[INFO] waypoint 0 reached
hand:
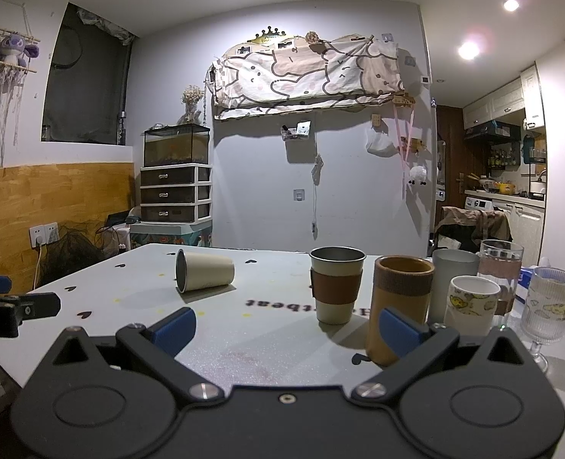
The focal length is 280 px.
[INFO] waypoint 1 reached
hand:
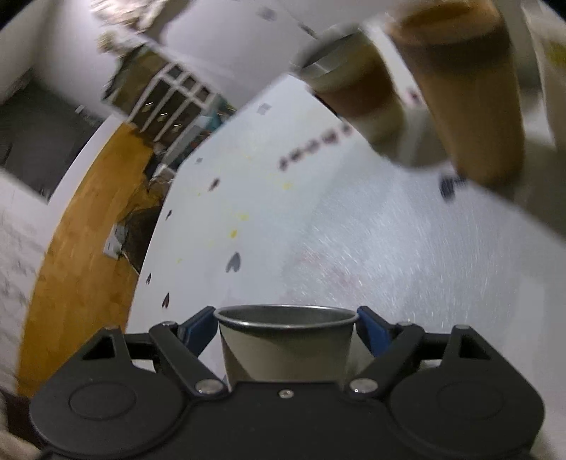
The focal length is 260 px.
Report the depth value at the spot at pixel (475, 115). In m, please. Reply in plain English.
Approximately 0.10 metres.

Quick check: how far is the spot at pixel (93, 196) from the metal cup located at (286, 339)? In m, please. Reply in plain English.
Roughly 1.34 metres.

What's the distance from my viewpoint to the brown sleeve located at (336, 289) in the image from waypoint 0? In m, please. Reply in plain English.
That's 0.38 metres.

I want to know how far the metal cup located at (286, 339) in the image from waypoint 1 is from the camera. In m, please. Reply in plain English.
The metal cup located at (286, 339) in the image from waypoint 1 sits about 0.10 metres away.

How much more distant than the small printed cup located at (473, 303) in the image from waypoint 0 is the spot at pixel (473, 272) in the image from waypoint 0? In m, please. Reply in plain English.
by 0.08 metres

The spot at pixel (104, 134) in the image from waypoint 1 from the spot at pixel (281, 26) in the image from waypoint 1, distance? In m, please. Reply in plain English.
Around 1.08 metres, point to point.

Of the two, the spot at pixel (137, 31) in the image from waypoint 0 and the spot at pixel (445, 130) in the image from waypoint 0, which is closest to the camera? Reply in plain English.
The spot at pixel (137, 31) in the image from waypoint 0 is nearer the lens.

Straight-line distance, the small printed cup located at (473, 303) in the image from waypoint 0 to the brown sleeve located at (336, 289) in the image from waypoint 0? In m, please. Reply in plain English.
Looks like 0.19 metres.

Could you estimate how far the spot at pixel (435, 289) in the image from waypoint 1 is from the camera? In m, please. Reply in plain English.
Estimated at 0.15 metres.

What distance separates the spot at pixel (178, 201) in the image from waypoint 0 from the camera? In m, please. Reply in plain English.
Estimated at 1.26 metres.

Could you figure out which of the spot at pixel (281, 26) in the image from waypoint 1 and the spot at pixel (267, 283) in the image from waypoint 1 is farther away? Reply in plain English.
The spot at pixel (281, 26) in the image from waypoint 1 is the more distant one.

